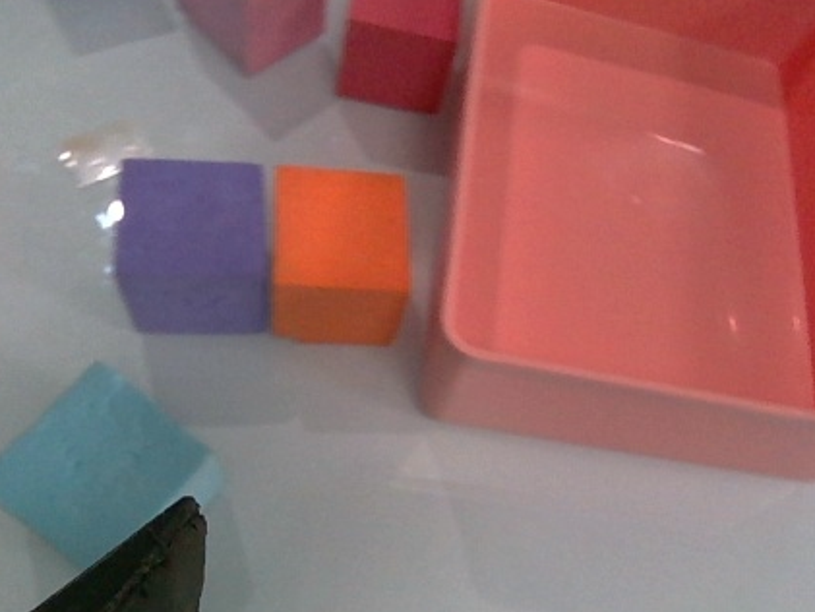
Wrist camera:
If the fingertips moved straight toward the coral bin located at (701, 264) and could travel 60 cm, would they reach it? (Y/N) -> Y
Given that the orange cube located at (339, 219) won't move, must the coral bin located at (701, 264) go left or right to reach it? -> left
